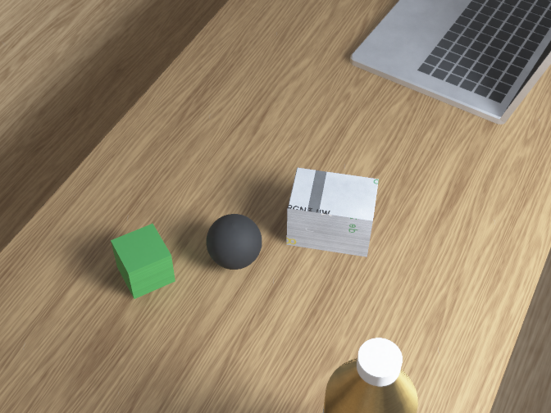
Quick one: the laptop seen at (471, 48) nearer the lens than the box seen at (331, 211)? Nope.
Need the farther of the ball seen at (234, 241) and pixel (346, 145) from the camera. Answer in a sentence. Between the ball seen at (234, 241) and pixel (346, 145), the more distant from the lens is pixel (346, 145).
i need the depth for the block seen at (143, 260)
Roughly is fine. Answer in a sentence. Judging by eye, the block seen at (143, 260) is 79 centimeters from the camera.
